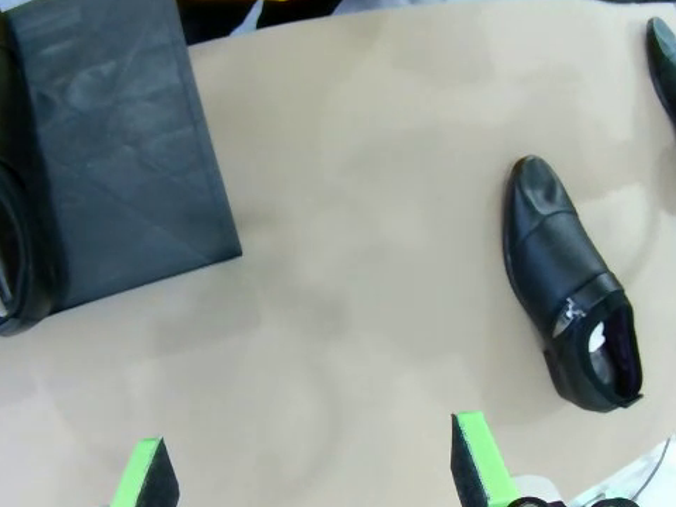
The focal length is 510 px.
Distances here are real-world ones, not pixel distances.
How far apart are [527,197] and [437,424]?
0.807 feet

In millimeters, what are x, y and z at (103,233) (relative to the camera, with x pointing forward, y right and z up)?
(369, -181, 18)

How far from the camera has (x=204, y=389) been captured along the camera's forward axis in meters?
0.447

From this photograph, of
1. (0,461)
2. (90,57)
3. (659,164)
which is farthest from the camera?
(659,164)

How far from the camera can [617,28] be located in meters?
0.582

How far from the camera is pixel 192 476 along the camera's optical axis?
43.9 cm

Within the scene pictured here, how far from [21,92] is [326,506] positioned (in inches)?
18.14

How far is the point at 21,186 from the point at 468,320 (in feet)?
1.369

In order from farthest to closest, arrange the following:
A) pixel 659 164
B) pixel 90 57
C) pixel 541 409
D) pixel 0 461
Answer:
pixel 659 164 → pixel 541 409 → pixel 0 461 → pixel 90 57

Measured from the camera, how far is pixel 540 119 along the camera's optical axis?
0.540 meters

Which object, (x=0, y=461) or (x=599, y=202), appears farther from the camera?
(x=599, y=202)

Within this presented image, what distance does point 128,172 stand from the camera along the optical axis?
0.366m

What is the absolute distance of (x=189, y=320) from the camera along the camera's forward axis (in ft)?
1.471

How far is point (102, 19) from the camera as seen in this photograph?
1.104ft

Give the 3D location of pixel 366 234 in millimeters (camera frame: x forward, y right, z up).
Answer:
(488, 28, 18)

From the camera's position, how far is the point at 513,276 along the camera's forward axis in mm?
507

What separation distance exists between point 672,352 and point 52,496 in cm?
75.1

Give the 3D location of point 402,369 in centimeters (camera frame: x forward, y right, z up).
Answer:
(48.8, 6.3, -11.2)

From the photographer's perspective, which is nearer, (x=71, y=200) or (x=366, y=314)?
(x=71, y=200)

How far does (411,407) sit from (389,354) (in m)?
0.060

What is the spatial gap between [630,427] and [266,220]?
1.663ft

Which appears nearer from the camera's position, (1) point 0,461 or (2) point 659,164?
(1) point 0,461

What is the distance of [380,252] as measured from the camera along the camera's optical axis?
49.0cm
